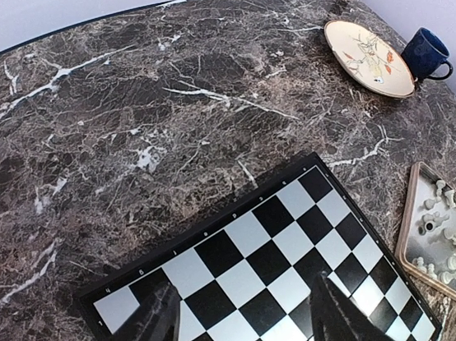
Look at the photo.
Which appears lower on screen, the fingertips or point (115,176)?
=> the fingertips
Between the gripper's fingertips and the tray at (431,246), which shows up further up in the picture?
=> the tray at (431,246)
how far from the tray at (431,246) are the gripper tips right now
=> 346 millimetres
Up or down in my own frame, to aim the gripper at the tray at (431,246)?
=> down
